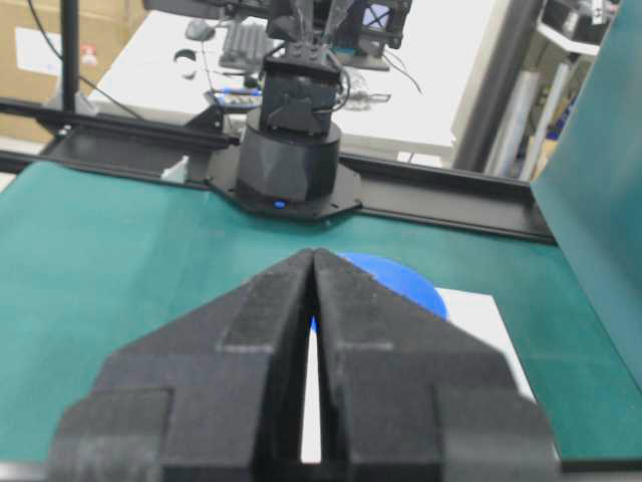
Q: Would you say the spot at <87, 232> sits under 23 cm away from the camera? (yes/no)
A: no
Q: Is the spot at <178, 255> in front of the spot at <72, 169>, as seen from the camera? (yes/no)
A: yes
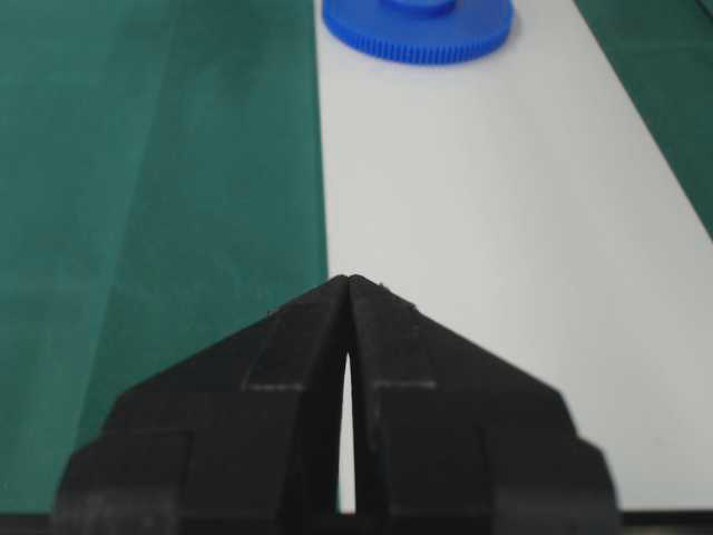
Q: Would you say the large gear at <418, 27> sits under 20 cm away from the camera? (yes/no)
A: no
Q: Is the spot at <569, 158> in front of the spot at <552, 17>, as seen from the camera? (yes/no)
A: yes
